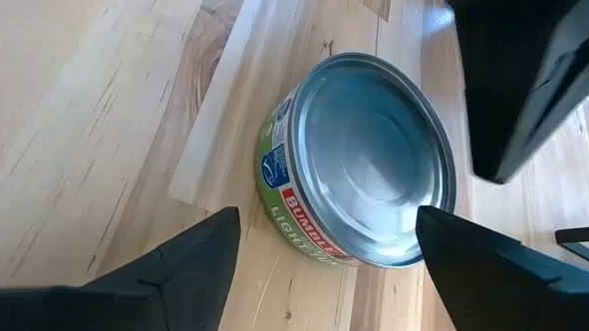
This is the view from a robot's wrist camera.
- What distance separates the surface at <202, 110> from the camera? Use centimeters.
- I'd estimate 12.7 centimeters.
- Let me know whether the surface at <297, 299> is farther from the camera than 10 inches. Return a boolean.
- False
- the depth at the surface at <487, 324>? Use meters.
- Maybe 0.071 meters.
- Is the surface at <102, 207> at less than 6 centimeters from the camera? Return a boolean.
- False
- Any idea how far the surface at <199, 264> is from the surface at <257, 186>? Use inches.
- Approximately 2.3 inches.
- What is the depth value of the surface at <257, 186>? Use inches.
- Its depth is about 5.1 inches.
